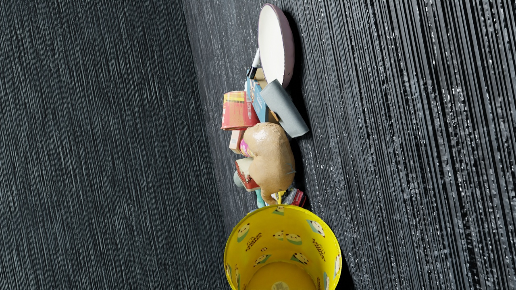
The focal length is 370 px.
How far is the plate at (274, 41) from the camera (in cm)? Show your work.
Opposite edges: (269, 3), (269, 83)
Actual size ~ 17.8 cm
Apparent size = 83 - 3 = 80 px
Depth = focal length * actual size / apparent size = 370 * 17.8 / 80 = 82.3 cm
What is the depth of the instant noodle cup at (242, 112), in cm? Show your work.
Opposite edges: (240, 90), (240, 130)
Actual size ~ 11.9 cm
Apparent size = 130 - 90 = 40 px
Depth = focal length * actual size / apparent size = 370 * 11.9 / 40 = 110.1 cm
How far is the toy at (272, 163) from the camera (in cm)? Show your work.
Opposite edges: (262, 122), (276, 203)
Actual size ~ 20.0 cm
Apparent size = sqrt((276 - 262)**2 + (203 - 122)**2) = 82 px
Depth = focal length * actual size / apparent size = 370 * 20.0 / 82 = 90.2 cm
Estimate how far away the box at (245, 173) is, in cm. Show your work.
Opposite edges: (243, 158), (251, 191)
Actual size ~ 11.3 cm
Apparent size = sqrt((251 - 243)**2 + (191 - 158)**2) = 34 px
Depth = focal length * actual size / apparent size = 370 * 11.3 / 34 = 123.0 cm
